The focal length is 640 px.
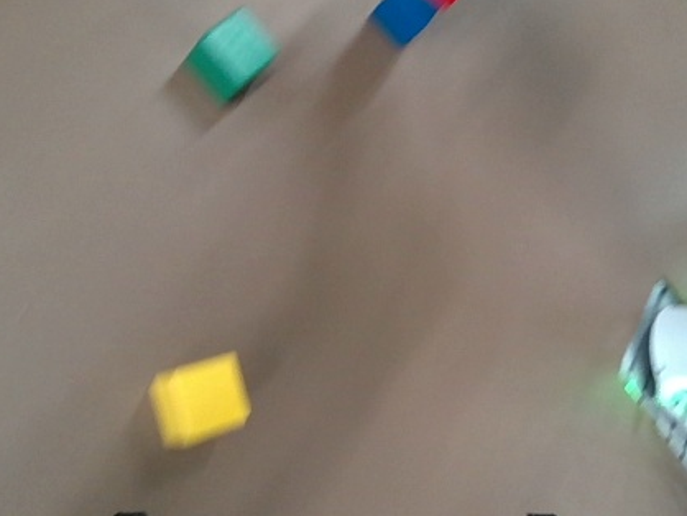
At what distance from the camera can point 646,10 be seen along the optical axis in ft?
3.810

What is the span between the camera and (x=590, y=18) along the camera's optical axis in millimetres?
1040

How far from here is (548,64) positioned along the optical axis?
93.4cm

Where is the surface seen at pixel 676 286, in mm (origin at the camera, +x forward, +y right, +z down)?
(989, 535, 46)

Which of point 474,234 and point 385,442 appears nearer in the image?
point 385,442

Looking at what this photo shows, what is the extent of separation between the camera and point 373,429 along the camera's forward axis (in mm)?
609

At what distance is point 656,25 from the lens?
3.835ft

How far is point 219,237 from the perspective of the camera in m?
0.572

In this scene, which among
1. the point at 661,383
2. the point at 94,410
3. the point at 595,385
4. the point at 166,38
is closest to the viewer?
the point at 94,410

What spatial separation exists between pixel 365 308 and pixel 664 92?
0.821m

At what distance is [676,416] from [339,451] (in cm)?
58.5

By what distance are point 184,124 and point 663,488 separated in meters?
0.779

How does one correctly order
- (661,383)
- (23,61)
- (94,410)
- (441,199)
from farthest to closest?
(661,383) > (441,199) > (23,61) > (94,410)

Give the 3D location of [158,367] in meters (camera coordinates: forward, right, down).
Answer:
(0.513, -0.147, 0.088)

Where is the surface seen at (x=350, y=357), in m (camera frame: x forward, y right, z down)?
(0.615, 0.008, 0.097)

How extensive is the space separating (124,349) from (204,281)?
0.290 ft

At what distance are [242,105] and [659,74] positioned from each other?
863 mm

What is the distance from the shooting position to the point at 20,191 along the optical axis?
0.491 metres

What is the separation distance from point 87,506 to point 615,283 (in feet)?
2.419

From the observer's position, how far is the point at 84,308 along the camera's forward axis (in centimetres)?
49.4

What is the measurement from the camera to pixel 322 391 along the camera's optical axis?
1.934 ft

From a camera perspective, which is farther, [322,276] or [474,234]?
[474,234]
